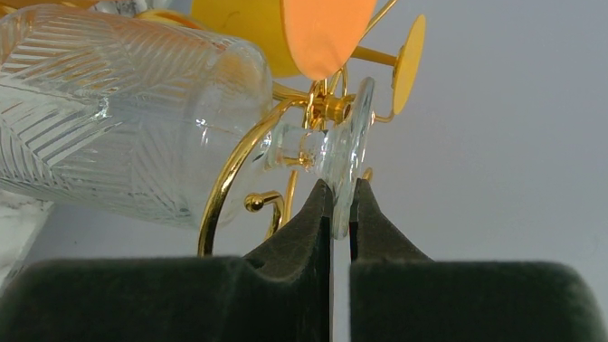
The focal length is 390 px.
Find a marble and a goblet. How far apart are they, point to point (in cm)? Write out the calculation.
Marble: at (10, 214), depth ≈ 38.7 cm
Goblet: at (122, 99), depth ≈ 10.9 cm
Difference across the image ≈ 29.8 cm
Depth difference = 38.7 - 10.9 = 27.8 cm
Total distance = √(difference across the image² + depth difference²) = √(29.8² + 27.8²) = 40.8 cm
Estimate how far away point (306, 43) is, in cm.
11.3
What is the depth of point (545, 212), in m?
0.391
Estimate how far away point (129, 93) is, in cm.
11.0
